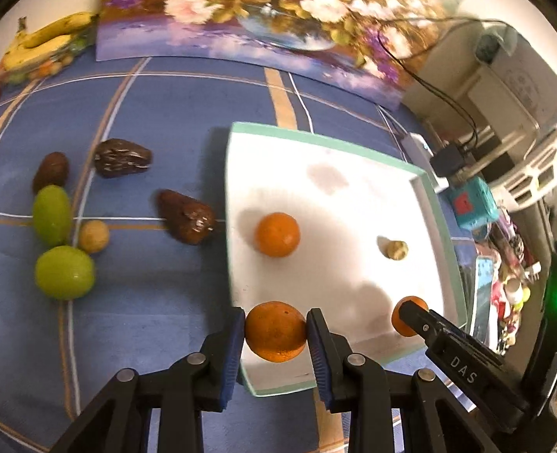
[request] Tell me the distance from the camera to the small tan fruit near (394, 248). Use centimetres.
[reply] 23 cm
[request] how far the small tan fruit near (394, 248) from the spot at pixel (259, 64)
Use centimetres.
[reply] 34 cm
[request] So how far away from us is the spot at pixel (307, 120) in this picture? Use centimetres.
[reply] 29 cm
